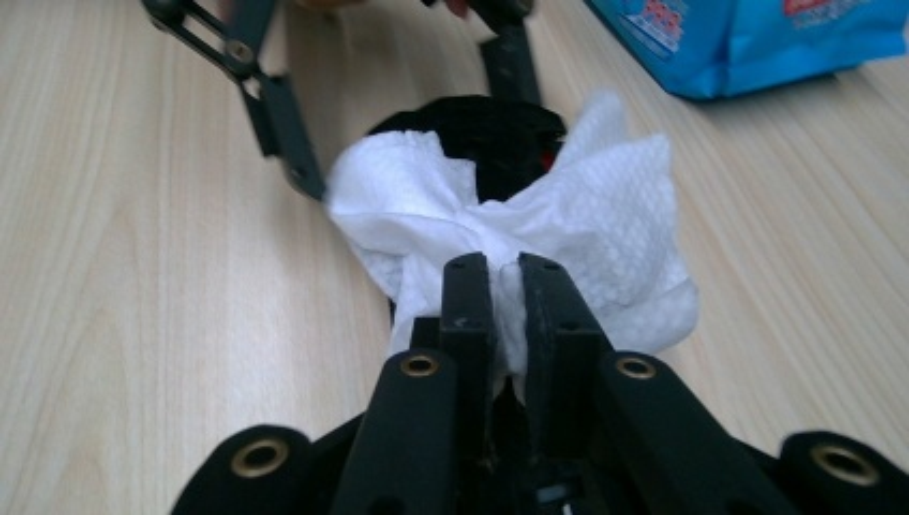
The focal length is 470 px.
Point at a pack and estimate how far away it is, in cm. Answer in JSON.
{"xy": [717, 48], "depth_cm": 20.0}
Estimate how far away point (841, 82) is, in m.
0.246
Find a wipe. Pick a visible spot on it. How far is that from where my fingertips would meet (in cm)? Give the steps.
Where the fingertips would meet: pixel (490, 284), depth ≈ 11.2 cm
Wipe: pixel (592, 217), depth ≈ 10.7 cm
Ahead = object depth − fingertip depth = 10.7 − 11.2 = -0.5 cm
Right of the fingertips ≈ 2.3 cm
Down from the fingertips ≈ -1.6 cm
Total distance = √(ahead² + right² + down²) = √((-0.5)² + 2.3² + (-1.6)²) = 2.8 cm
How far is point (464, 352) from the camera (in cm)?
7.1
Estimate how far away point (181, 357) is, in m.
0.142
